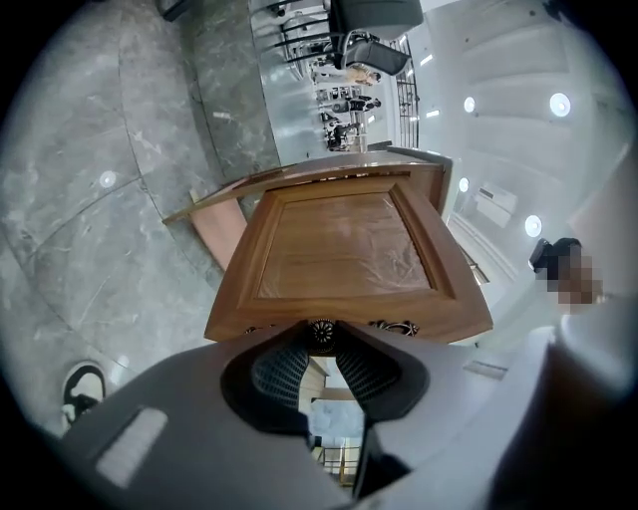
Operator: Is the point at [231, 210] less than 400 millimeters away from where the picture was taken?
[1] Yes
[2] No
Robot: 2
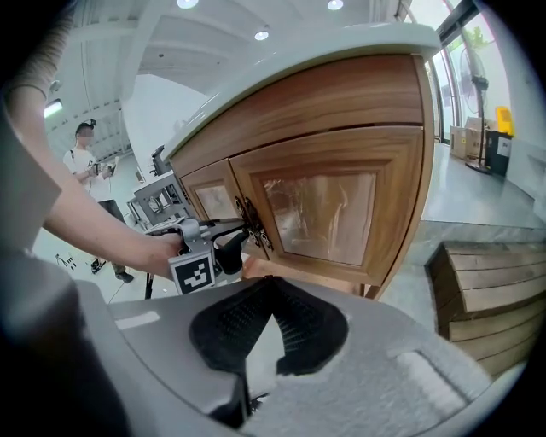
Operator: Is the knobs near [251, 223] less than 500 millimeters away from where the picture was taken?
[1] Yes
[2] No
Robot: 1
